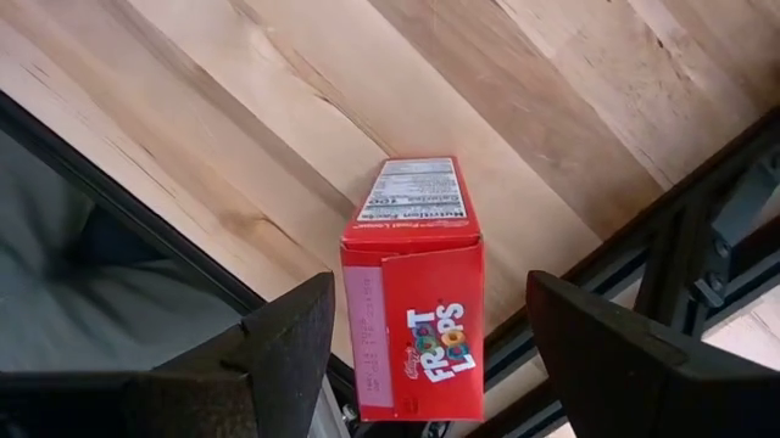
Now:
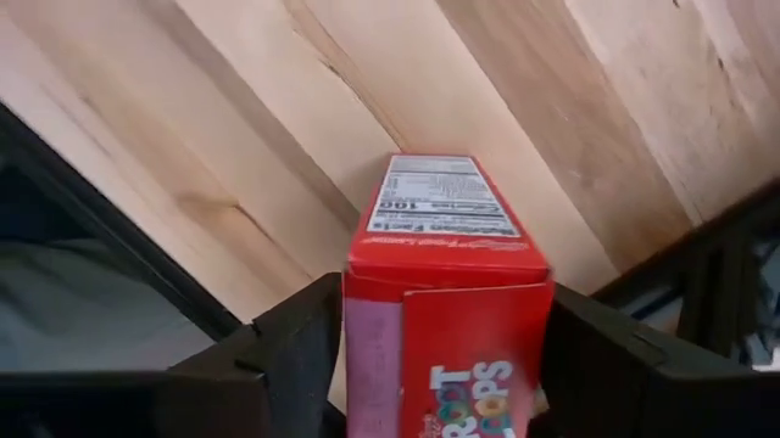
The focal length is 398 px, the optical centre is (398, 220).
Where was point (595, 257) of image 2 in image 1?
[577, 230]
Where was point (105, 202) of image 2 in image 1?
[168, 228]
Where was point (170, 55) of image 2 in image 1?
[201, 108]
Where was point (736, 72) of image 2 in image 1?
[677, 49]
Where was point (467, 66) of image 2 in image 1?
[433, 80]
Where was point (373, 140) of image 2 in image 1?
[367, 152]
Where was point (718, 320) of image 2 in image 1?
[675, 271]
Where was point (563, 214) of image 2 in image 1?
[540, 194]
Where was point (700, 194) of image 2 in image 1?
[664, 160]
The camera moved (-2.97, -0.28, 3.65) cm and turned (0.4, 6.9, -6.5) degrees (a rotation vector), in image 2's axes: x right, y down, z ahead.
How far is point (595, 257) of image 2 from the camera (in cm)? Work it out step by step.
Match in image 1: (577, 230)
Lens distortion: small
Without the rotation = (577, 230) rotated by (-0.4, -6.9, 6.5) degrees = (520, 249)
Parallax in x = 520 - 595 = -75 px
Pixels from centre = 520 - 398 = 122 px
Depth = (focal length · move right - pixels from centre · move ahead) / parallax = (398 · (-2.97) - 122 · 3.65) / (-75) = (-1182.06 - 445.3) / (-75) = -1627.36 / (-75) = 21.7 cm
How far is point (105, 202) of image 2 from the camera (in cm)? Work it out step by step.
Match in image 1: (168, 228)
Lens distortion: small
Without the rotation = (168, 228) rotated by (-0.4, -6.9, 6.5) degrees = (100, 200)
Parallax in x = 100 - 105 = -5 px, too small to triangulate
Estimated depth ≈ 20.3 cm
